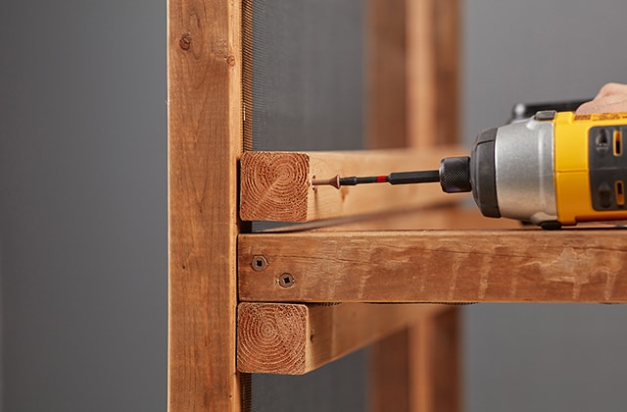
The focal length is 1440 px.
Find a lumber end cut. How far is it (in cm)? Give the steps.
Location: (271, 338)
Endpoints: (239, 304), (304, 373)
Size in pixels = sqrt((304 - 239)**2 + (373 - 304)**2) = 95 px
Actual size ~ 5.2 cm
Distance = focal length * actual size / size in pixels = 1440 * 5.2 / 95 = 78.8 cm
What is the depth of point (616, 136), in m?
0.744
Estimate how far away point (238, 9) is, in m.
0.798
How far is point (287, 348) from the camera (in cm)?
79.0
